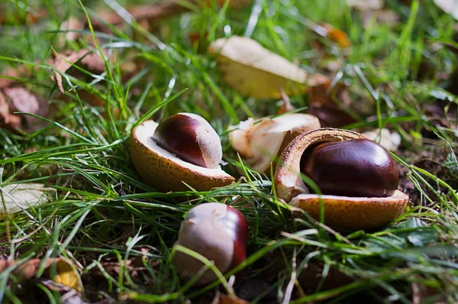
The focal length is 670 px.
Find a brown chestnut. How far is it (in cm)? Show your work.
Pixel: (351, 169)
Edge pixels: (301, 160), (398, 176)
Size in the image = sqrt((398 - 301)**2 + (176 - 160)**2) = 98 px
Physical size ~ 3.3 cm
Depth = focal length * physical size / size in the image = 670 * 3.3 / 98 = 22.6 cm
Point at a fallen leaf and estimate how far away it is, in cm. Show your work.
Pixel: (259, 69)
Edge pixels: (208, 50), (318, 85)
Size in the image = sqrt((318 - 208)**2 + (85 - 50)**2) = 115 px
Physical size ~ 5.8 cm
Depth = focal length * physical size / size in the image = 670 * 5.8 / 115 = 33.8 cm
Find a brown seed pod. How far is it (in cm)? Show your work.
Pixel: (332, 203)
Edge pixels: (282, 156), (387, 223)
Size in the image = sqrt((387 - 282)**2 + (223 - 156)**2) = 125 px
Physical size ~ 4.1 cm
Depth = focal length * physical size / size in the image = 670 * 4.1 / 125 = 22.0 cm
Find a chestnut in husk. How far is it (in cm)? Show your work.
Pixel: (340, 179)
Edge pixels: (281, 156), (406, 204)
Size in the image = sqrt((406 - 281)**2 + (204 - 156)**2) = 134 px
Physical size ~ 4.4 cm
Depth = focal length * physical size / size in the image = 670 * 4.4 / 134 = 22.0 cm
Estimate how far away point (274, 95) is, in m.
0.337
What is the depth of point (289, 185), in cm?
22.4
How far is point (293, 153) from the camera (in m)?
0.232
